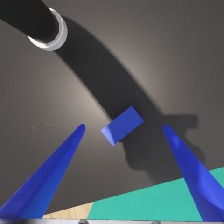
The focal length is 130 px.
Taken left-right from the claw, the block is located 0.5 centimetres left.
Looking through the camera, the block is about 27.3 centimetres away.
